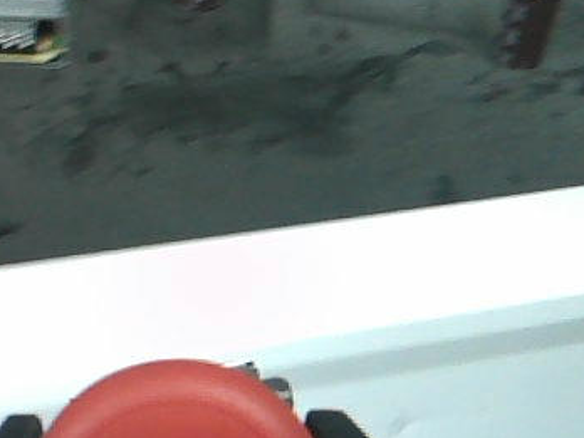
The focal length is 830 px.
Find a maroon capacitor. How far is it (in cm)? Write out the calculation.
Position in the image: (531, 12)
Endpoints: (505, 13), (551, 29)
Size in pixels = sqrt((551 - 505)^2 + (29 - 13)^2) = 49 px
Actual size ≈ 2.9 cm
Depth = focal length * actual size / size in pixels = 830 * 2.9 / 49 = 49.1 cm
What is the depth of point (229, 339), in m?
0.328
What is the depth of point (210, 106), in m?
0.491
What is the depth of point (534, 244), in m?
0.376
